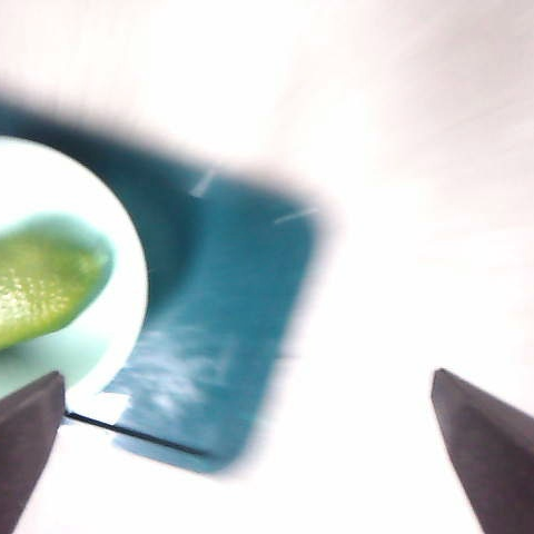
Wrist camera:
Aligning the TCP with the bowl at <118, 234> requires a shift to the left.
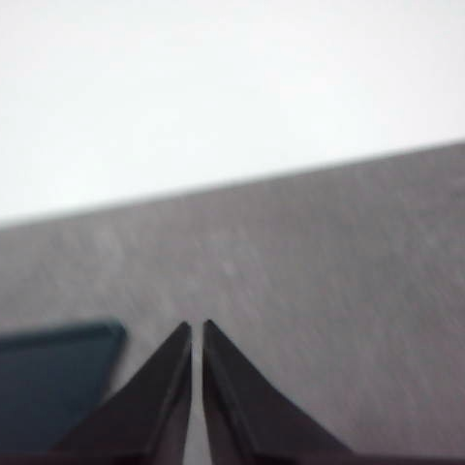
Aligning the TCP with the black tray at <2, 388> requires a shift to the left.
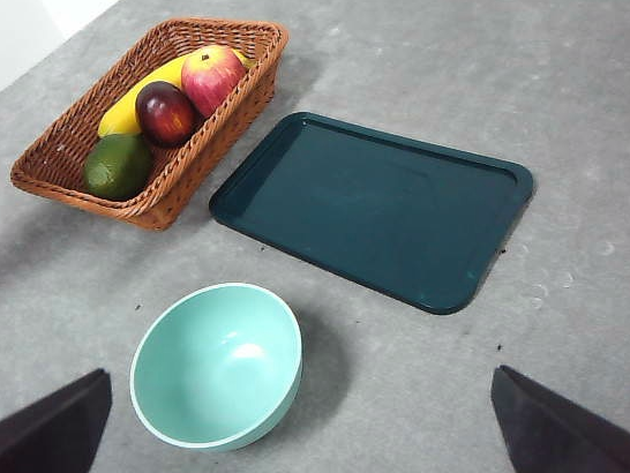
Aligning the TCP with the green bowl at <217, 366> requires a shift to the left.
